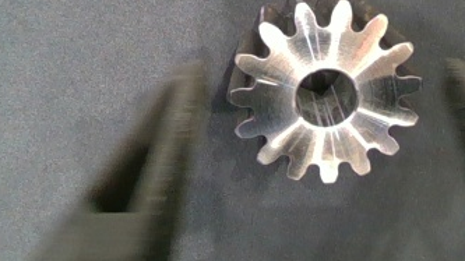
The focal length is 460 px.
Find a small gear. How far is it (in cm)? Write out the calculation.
Location: (323, 92)
Opposite edges: (288, 157), (363, 18)
Apparent size = √((363 − 288)² + (157 − 18)²) = 158 px
Real size ≈ 3.8 cm
Distance from the camera = focal length × real size ÷ apparent size = 460 × 3.8 ÷ 158 = 11.1 cm
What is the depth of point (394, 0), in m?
0.138
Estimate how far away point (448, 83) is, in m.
0.117
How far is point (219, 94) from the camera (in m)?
0.147
